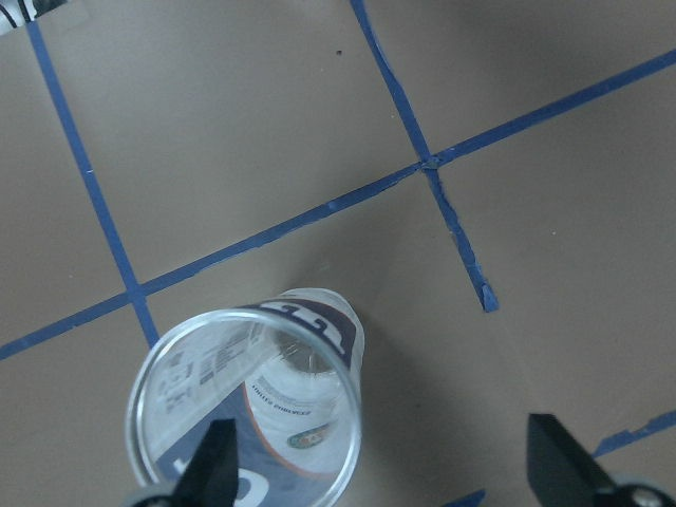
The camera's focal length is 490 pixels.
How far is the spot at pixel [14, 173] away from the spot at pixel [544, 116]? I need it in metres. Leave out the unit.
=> 0.414
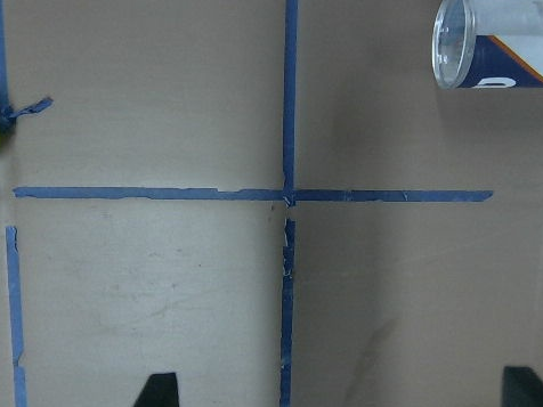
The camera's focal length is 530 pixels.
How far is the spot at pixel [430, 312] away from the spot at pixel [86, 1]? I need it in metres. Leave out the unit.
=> 0.406
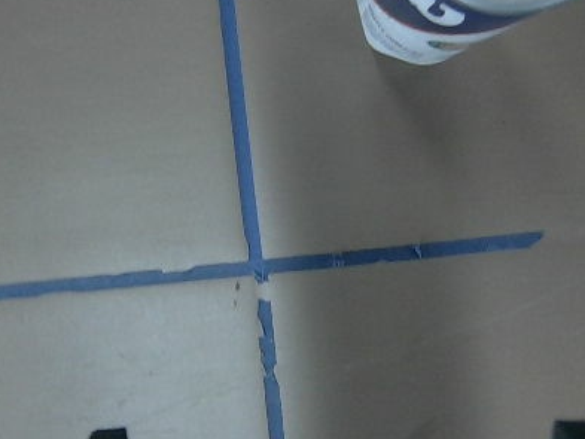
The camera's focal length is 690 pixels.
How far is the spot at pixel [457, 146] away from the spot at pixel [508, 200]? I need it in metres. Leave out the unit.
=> 0.048
